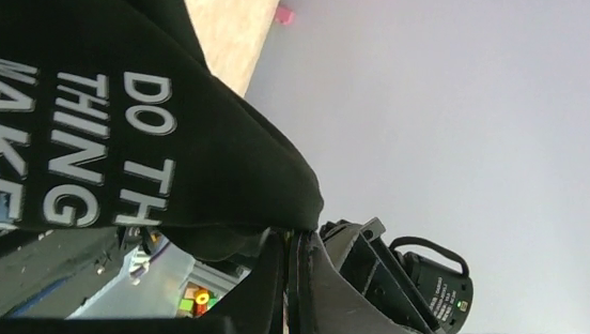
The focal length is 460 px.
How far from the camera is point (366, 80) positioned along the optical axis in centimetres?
80.6

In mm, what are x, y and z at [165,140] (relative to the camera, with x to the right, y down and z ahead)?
(-41, -8, 145)

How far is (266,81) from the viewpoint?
836mm

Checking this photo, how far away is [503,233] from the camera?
82.0 cm

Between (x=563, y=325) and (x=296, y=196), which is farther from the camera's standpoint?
(x=563, y=325)

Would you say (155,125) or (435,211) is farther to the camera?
(435,211)

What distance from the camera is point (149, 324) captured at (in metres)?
0.033

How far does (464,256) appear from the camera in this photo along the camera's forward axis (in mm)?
841

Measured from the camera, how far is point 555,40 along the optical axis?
2.430 ft

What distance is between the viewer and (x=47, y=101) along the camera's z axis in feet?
0.452

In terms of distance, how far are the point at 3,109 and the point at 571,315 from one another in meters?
0.955

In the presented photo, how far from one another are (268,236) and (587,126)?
0.798 metres

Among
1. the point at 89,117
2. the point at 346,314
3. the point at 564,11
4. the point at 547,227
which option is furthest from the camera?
the point at 547,227

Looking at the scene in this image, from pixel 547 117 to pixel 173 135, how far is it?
2.543 ft

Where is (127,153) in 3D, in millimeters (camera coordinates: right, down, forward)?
(-52, -4, 142)

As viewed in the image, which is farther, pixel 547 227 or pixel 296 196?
pixel 547 227

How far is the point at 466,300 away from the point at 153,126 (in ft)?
0.992

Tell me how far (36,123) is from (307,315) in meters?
0.104

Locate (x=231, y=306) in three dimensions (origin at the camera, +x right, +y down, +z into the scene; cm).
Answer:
(-1.2, 2.6, 8.4)

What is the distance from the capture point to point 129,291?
583 mm

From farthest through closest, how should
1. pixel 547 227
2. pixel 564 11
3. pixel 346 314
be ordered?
pixel 547 227, pixel 564 11, pixel 346 314

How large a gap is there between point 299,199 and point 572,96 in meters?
0.766

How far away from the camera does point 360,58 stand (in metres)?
0.799
